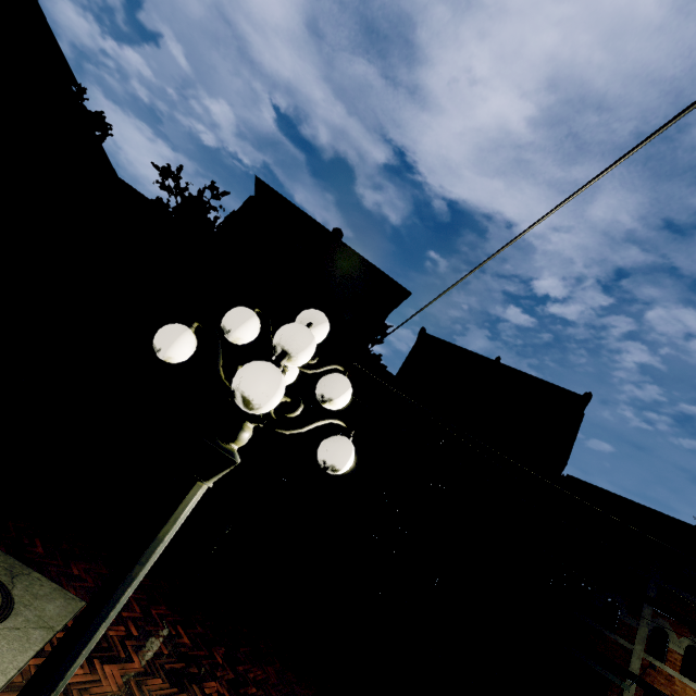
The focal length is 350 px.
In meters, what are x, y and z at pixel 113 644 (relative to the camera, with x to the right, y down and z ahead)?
(-2.90, 3.66, 4.30)

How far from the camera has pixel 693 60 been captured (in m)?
72.2

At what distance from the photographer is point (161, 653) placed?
4.67m

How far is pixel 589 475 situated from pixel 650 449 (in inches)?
523

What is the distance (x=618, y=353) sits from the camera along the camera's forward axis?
7988cm

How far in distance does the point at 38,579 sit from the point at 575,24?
118 m

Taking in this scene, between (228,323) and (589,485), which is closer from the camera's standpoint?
(228,323)

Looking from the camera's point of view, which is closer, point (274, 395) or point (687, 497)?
point (274, 395)

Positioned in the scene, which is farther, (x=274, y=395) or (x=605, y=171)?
(x=605, y=171)

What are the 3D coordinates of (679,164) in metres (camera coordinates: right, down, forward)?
(72.32, -40.02, 76.00)

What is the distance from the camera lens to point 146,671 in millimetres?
4230

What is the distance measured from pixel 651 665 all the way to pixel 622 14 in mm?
113644

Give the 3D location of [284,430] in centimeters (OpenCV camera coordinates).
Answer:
(-41, 53, 223)

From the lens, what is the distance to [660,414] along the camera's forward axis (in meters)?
74.9

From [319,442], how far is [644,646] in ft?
50.7

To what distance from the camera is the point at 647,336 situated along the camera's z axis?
3073 inches

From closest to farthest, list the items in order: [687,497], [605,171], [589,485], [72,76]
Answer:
[605,171]
[589,485]
[72,76]
[687,497]

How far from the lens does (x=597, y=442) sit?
255ft

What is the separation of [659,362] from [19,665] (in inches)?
4038

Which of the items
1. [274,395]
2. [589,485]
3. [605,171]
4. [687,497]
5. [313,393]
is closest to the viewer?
[274,395]

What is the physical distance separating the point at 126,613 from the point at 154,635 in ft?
1.66

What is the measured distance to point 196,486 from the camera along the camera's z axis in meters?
2.00

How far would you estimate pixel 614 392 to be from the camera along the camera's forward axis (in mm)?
78812
